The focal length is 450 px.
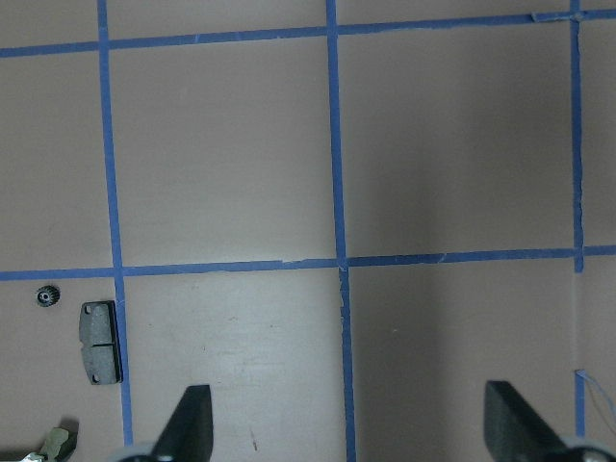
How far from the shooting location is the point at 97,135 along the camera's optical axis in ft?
1.556

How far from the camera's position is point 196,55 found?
0.466m

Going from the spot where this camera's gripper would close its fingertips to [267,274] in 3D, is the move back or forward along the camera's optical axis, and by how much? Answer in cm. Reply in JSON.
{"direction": "forward", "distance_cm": 31.4}

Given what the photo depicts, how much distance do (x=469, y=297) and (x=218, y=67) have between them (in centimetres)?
35.6

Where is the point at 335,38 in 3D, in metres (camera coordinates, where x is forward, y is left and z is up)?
(0.460, -0.026, 0.201)

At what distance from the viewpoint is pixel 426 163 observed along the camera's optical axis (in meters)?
0.462

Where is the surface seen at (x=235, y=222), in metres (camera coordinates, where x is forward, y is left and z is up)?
(0.473, 0.080, 0.011)

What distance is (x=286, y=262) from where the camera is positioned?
1.551 feet

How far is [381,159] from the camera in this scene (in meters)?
0.464

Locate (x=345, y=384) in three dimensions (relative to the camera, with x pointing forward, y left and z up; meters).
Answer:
(0.476, -0.037, -0.162)

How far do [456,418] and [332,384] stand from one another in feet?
0.446

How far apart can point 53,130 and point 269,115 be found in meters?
0.233

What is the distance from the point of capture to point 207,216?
0.474 m

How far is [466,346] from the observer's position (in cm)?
46.9

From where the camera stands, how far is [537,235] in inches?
18.15

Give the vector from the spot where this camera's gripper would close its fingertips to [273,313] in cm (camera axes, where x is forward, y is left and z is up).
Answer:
(31.6, 5.2, -2.8)

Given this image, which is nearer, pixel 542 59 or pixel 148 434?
pixel 542 59

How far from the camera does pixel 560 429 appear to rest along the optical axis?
46.9cm

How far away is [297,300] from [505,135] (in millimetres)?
275

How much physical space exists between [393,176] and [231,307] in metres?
0.220

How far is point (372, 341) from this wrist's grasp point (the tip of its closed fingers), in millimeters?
322

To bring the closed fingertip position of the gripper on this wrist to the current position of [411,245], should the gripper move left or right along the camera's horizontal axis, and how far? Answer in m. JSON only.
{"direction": "right", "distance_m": 0.093}

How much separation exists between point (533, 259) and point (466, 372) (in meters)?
0.138
